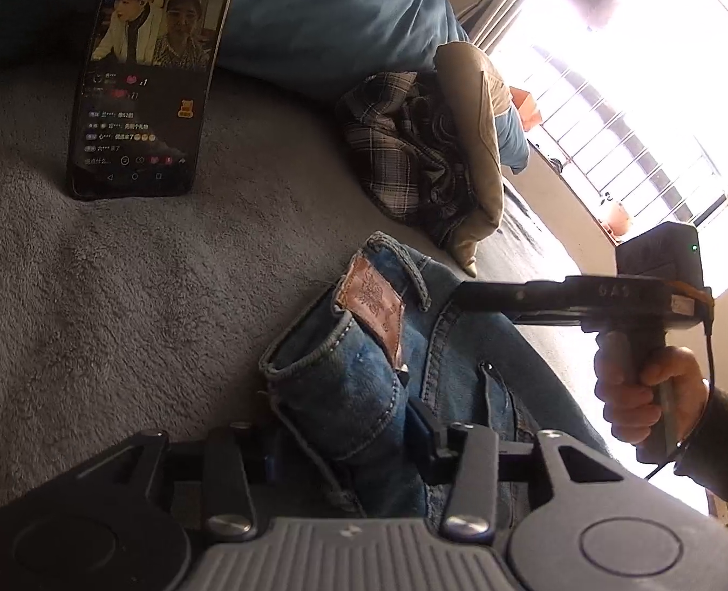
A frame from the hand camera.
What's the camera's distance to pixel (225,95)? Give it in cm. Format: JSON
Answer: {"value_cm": 27.4}
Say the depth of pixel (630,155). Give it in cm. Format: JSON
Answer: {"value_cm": 179.8}
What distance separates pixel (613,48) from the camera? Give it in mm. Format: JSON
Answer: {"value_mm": 1633}
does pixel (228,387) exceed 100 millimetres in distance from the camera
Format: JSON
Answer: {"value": true}
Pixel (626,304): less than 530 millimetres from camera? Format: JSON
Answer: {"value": true}
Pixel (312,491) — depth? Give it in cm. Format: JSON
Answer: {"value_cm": 13.2}
